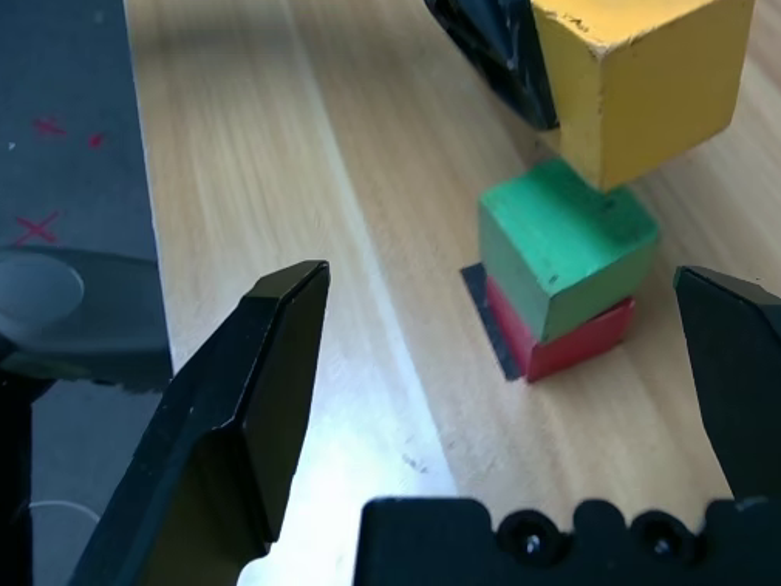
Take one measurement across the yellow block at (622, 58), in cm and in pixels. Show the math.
Physical span ≈ 4.5 cm
Opposite edges: (547, 70), (746, 39)
Apparent span = √((746 − 547)² + (70 − 39)²) = 201 px
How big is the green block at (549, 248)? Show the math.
Physical span ≈ 5.1 cm
Opposite edges: (497, 280), (634, 198)
Apparent span = √((634 − 497)² + (280 − 198)²) = 160 px
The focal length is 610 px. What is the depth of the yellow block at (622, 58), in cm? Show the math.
Depth = focal length × physical span / apparent span = 610 × 4.5 / 201 = 13.7 cm
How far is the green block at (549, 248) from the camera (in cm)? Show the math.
Depth = focal length × physical span / apparent span = 610 × 5.1 / 160 = 19.4 cm
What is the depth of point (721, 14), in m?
0.13
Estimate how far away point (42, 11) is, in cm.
153.4
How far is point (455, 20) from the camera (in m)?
0.15
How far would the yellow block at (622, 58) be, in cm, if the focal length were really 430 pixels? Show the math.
Depth = focal length × physical span / apparent span = 430 × 4.5 / 201 = 9.6 cm
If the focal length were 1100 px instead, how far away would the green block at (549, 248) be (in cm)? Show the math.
Depth = focal length × physical span / apparent span = 1100 × 5.1 / 160 = 35.1 cm
